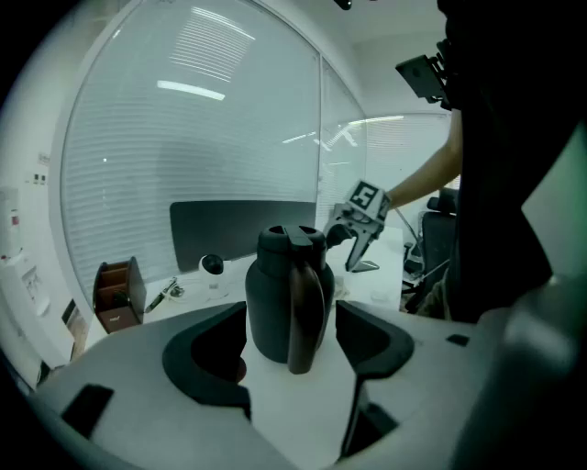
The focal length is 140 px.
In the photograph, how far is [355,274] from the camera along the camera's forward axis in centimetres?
50.3

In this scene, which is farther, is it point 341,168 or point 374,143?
point 374,143

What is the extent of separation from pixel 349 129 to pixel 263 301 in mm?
1696

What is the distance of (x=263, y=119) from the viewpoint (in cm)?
53.9

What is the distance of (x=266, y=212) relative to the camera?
0.630 meters

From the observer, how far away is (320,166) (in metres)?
0.933

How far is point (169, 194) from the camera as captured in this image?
1.192ft

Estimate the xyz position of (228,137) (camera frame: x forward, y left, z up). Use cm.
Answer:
(45.9, 25.9, 39.6)

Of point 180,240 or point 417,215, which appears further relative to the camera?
point 417,215

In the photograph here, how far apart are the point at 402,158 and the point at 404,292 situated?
1.638 metres

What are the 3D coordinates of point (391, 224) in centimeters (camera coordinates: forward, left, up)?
(171.5, -138.6, 15.4)

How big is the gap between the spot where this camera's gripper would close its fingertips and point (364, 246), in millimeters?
216

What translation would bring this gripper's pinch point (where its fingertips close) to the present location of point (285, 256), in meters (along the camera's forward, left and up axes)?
(0.037, 0.016, 0.031)

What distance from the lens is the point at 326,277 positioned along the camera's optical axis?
6.80 inches

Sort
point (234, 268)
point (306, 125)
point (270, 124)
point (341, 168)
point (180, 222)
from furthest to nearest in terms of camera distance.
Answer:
point (341, 168), point (306, 125), point (270, 124), point (234, 268), point (180, 222)

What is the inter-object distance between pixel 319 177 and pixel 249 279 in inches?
37.12

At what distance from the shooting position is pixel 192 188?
419mm

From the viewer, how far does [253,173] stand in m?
0.589

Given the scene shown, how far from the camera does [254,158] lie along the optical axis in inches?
22.43

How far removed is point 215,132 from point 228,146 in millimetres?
77

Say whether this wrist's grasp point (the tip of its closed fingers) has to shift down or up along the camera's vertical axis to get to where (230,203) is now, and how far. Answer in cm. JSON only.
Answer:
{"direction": "up", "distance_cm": 17.5}

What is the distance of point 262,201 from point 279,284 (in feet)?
1.678

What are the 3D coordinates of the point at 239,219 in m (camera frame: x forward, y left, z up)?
(0.536, 0.215, 0.063)

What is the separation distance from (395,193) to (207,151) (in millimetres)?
640

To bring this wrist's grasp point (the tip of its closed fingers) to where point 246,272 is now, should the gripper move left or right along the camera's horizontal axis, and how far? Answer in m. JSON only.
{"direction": "left", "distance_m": 0.179}

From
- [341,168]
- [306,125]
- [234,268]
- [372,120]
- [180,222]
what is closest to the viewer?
[180,222]

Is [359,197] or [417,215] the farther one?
[417,215]
